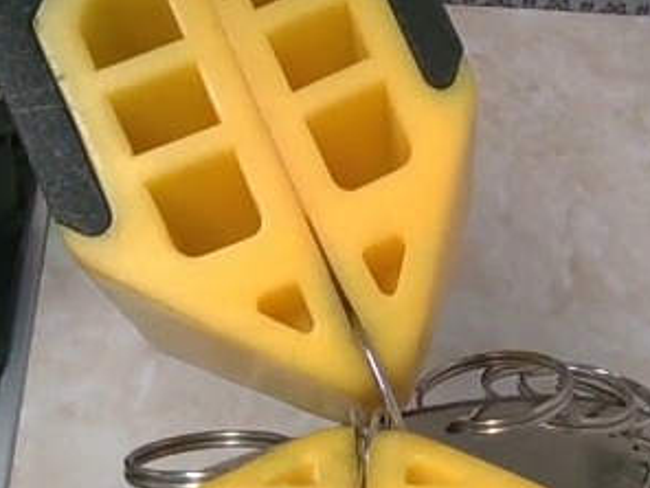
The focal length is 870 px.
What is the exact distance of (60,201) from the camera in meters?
0.096

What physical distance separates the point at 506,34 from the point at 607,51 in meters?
0.085

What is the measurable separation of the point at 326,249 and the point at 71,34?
0.038 metres

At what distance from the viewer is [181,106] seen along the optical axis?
0.334 ft

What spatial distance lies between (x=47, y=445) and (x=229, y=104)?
13.40 inches

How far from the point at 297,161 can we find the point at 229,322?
0.019 m

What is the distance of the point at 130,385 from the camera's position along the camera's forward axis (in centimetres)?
42.7

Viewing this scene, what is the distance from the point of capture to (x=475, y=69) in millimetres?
640

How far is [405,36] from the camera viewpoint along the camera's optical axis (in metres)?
0.099

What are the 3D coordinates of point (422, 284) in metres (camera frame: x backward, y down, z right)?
(-0.097, 0.004, 0.011)

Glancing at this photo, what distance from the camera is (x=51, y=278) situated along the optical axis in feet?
1.514

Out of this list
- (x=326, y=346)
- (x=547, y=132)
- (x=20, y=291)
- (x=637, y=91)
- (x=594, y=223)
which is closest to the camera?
(x=326, y=346)

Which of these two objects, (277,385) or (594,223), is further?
(594,223)

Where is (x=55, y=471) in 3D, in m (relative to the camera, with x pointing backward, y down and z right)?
(-0.393, 0.098, -0.117)

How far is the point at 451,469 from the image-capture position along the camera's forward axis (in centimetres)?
8.3

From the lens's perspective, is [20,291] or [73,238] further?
[20,291]

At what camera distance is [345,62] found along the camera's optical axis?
106 mm

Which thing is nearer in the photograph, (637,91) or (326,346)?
(326,346)

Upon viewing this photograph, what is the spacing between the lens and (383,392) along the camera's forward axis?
0.096 m

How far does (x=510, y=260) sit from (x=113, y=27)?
43.5 centimetres

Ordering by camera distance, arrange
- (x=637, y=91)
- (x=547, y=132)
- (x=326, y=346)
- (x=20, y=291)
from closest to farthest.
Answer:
(x=326, y=346) → (x=20, y=291) → (x=547, y=132) → (x=637, y=91)

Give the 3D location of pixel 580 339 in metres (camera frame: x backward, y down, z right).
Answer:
(-0.482, 0.052, 0.142)

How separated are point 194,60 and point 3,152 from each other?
355mm
